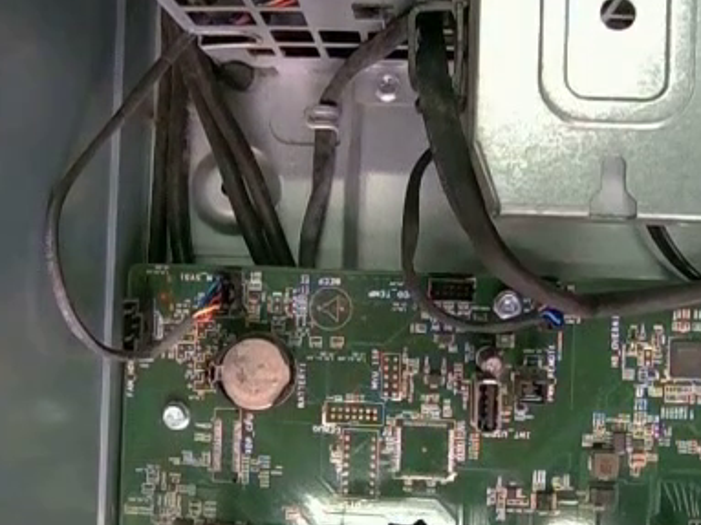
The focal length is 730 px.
1. Is the metal drive cage seen at (610, 26) less than 9.5 cm from the camera? Reply YES or NO.
NO
2. distance the surface at (205, 218) and the metal drive cage seen at (610, 26)
about 14.2 cm
3. At what distance from the camera does the surface at (66, 357) appear?
about 18.7 cm
4. Compared with the surface at (266, 11), is the surface at (205, 218) closer to the camera? Reply YES or NO.
NO
5. Give me the depth of the surface at (21, 160).
about 16.3 cm
6. Going by depth from the camera, is the surface at (8, 264) the nearer one relative to the surface at (403, 513)? Reply YES or NO.
YES
7. Estimate depth: the surface at (277, 152).
about 23.0 cm
